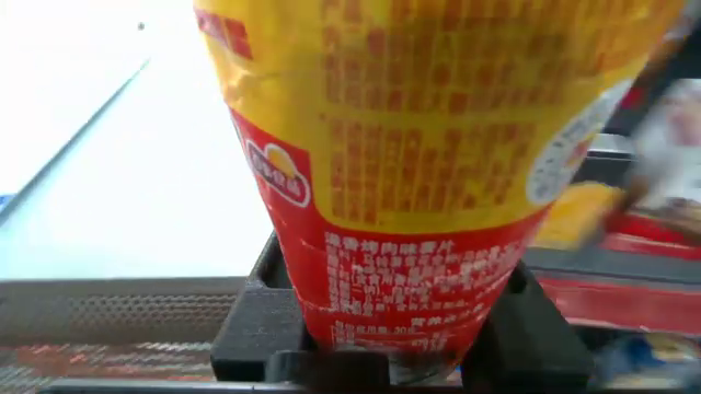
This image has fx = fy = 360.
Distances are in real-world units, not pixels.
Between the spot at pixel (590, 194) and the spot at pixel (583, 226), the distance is 3 cm.
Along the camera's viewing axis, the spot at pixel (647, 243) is 28 cm out.
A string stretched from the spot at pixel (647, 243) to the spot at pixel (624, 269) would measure 3 cm.
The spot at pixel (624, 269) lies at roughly 29 cm from the camera.
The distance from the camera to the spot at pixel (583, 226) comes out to 28 cm.
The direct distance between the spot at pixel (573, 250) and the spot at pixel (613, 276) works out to 4 cm.
